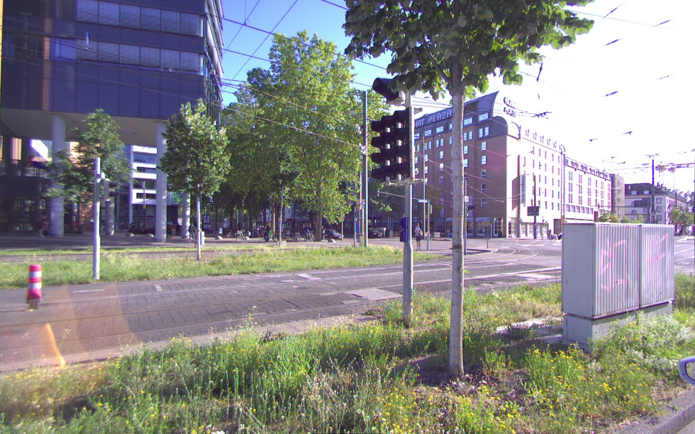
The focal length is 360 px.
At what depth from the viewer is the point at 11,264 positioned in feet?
35.4

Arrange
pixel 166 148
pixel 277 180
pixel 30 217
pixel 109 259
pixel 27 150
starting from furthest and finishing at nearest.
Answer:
pixel 27 150
pixel 30 217
pixel 277 180
pixel 166 148
pixel 109 259

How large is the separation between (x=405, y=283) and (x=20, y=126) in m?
40.6

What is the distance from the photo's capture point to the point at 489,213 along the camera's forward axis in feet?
234

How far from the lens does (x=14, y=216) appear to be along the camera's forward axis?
2887 cm

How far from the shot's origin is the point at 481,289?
920cm

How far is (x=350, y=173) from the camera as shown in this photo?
36.8 meters

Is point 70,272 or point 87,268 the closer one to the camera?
point 70,272

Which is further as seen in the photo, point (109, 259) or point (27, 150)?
point (27, 150)

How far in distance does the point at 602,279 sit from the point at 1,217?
39513 millimetres

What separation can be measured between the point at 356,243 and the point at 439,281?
11697 mm

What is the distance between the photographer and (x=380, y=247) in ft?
73.1

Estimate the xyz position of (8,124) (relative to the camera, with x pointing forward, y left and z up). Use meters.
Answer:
(32.36, 31.06, 8.28)

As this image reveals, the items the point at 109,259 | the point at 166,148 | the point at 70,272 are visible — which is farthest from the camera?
the point at 166,148

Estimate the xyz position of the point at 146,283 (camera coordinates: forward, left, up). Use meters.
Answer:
(9.66, 5.52, -1.67)

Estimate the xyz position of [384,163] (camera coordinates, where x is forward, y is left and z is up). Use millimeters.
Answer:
(6150, -591, 933)

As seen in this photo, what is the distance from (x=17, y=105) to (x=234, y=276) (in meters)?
28.9

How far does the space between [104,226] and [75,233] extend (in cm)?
676

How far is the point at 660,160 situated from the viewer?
21.6 m

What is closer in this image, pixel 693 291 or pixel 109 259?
pixel 693 291

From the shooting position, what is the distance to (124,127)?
3288cm

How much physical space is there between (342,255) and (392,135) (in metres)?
12.6

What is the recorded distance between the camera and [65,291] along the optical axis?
8358 millimetres
